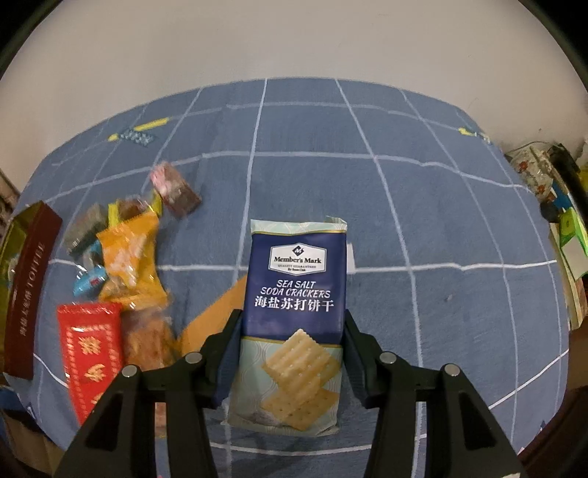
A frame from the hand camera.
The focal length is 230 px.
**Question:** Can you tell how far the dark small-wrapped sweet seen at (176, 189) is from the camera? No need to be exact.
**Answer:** approximately 156 mm

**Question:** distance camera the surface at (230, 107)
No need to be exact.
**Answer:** approximately 271 mm

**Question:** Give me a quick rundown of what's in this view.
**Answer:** A table with a blue-grey cloth with white grid lines has a pack of Member's Mark sea salt soda crackers in front of the dark gripper fingers. Assorted wrapped snacks, a red packet and a dark box are over on the left. More items are partly visible past the table's right edge.

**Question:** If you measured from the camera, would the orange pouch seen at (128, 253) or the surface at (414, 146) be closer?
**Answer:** the orange pouch seen at (128, 253)

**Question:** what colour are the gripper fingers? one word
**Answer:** Black

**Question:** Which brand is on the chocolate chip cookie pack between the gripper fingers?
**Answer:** The pack is sea salt soda crackers, not chocolate chip cookies, and the brand is Member's Mark.

